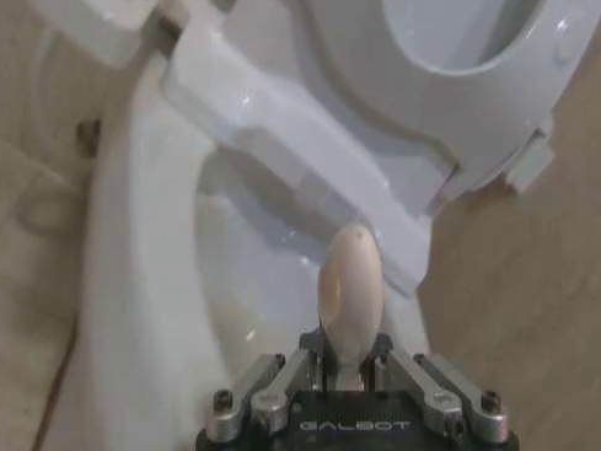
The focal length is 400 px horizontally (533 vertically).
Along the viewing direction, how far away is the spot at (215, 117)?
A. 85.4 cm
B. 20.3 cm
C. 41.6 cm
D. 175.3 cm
C.
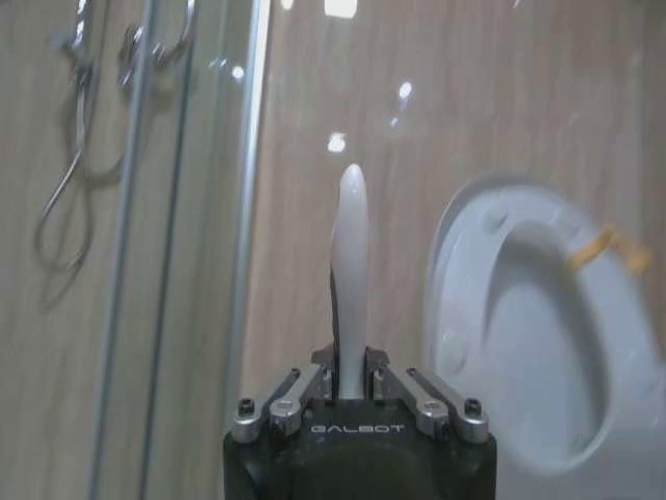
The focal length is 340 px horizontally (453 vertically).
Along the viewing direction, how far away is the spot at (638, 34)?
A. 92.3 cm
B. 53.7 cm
A.
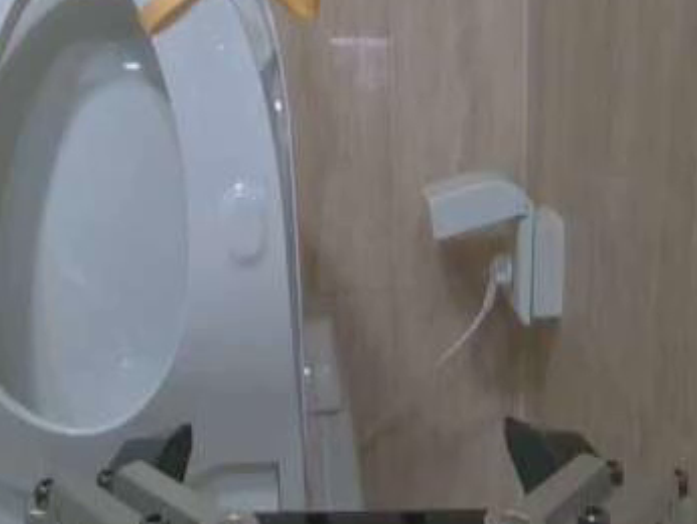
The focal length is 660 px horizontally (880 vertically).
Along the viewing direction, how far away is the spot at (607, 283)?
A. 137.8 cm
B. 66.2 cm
B.
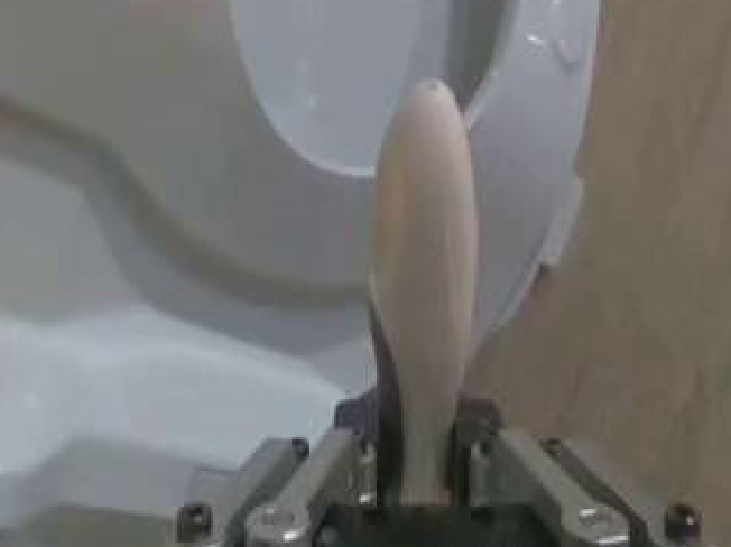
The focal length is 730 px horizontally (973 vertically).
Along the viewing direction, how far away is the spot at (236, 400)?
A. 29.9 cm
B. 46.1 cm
B.
